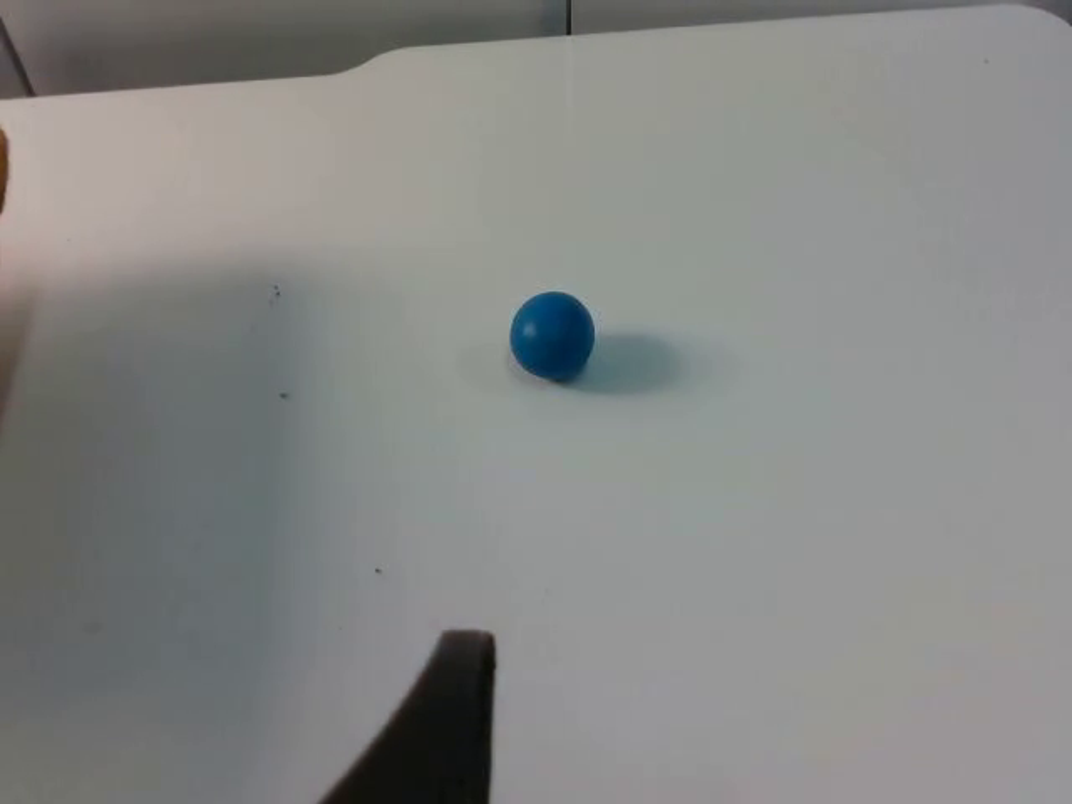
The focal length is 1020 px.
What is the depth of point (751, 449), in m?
0.496
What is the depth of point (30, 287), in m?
0.588
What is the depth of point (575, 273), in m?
0.583
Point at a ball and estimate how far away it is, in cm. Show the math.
Position in the image: (551, 335)
Edges: (540, 377), (564, 293)
Apparent size = √((564 - 540)² + (377 - 293)²) = 87 px
Actual size ≈ 4.4 cm
Distance from the camera = focal length · actual size / apparent size = 1020 · 4.4 / 87 = 51.6 cm
